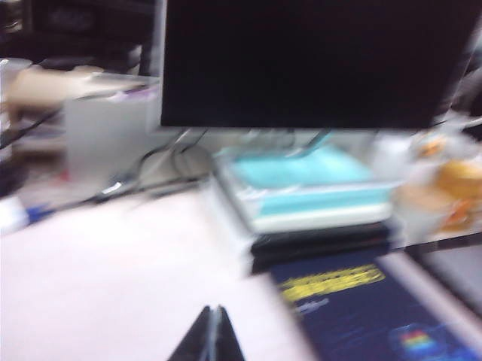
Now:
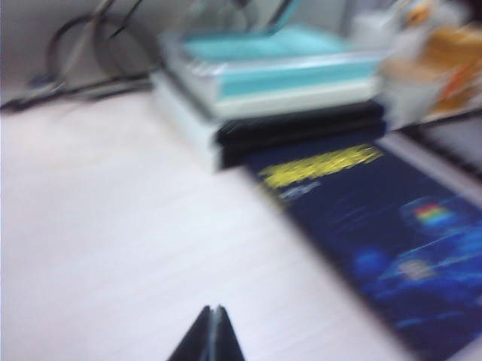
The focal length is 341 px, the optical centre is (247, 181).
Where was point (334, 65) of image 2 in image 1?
[350, 194]
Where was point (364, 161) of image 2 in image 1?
[367, 282]
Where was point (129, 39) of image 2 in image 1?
[190, 150]
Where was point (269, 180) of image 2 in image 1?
[288, 291]
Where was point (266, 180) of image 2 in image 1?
[286, 292]
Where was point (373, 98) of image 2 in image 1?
[382, 221]
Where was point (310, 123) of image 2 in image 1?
[326, 241]
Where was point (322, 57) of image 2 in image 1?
[341, 188]
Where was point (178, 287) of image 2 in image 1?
out of view
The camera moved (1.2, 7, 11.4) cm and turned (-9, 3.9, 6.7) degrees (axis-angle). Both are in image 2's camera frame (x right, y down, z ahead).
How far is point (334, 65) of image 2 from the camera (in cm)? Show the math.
Match in image 1: (350, 194)
Lens distortion: small
Without the rotation = (350, 194) rotated by (9, -3.9, -6.7) degrees = (324, 130)
Parallax in y = 130 - 65 = 65 px
Pixels from centre = 130 - 181 = -51 px
Depth = (focal length × move down - pixels from centre × move ahead) / parallax = (341 × 7 - (-51) × 11.4) / 65 = (2387 - (-581.4)) / 65 = 2968.4 / 65 = 45.7 cm
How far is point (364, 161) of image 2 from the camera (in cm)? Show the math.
Match in image 1: (367, 282)
Lens distortion: small
Without the rotation = (367, 282) rotated by (9, -3.9, -6.7) degrees = (346, 212)
Parallax in y = 212 - 161 = 51 px
Pixels from centre = 212 - 181 = 31 px
Depth = (focal length × move down - pixels from centre × move ahead) / parallax = (341 × 7 - 31 × 11.4) / 51 = (2387 - 353.4) / 51 = 2033.6 / 51 = 39.9 cm
